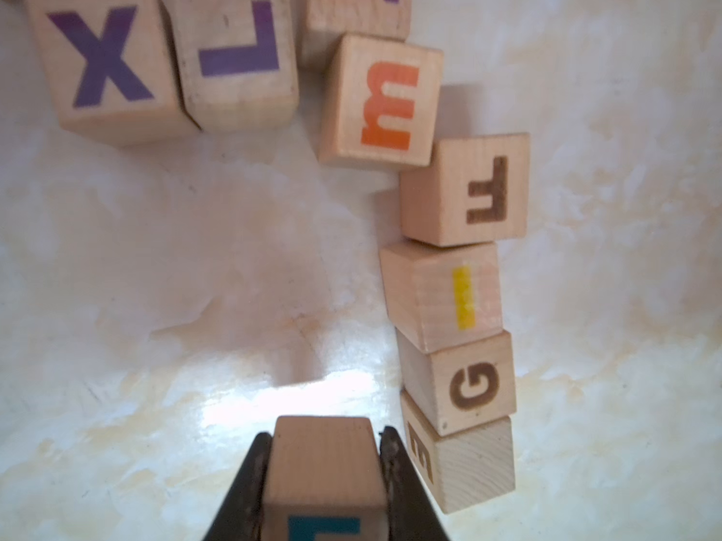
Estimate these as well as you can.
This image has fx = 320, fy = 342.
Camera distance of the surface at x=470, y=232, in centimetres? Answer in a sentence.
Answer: The distance from the camera to the surface at x=470, y=232 is 10.5 cm.
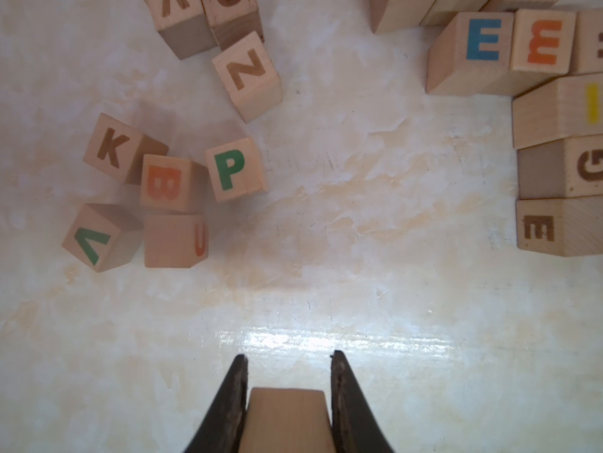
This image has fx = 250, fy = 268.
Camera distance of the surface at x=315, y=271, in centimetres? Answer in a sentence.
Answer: The distance from the camera to the surface at x=315, y=271 is 17.7 cm.
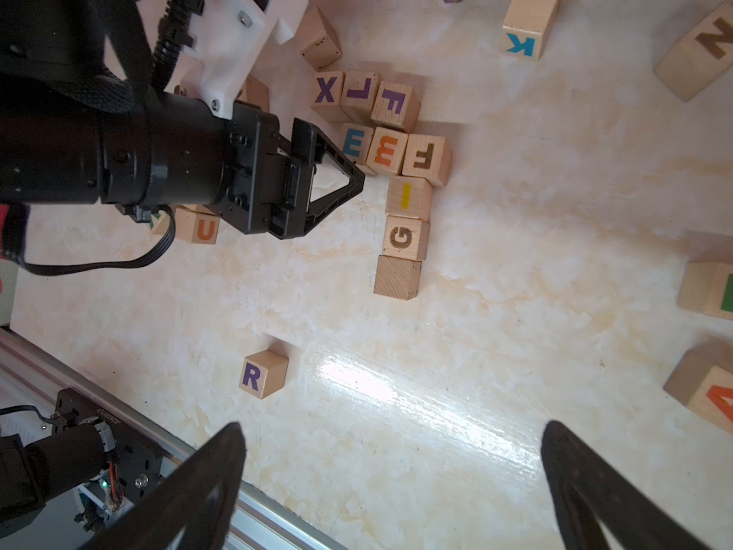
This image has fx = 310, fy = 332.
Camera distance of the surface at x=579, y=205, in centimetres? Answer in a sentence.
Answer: The distance from the camera to the surface at x=579, y=205 is 21.4 cm.
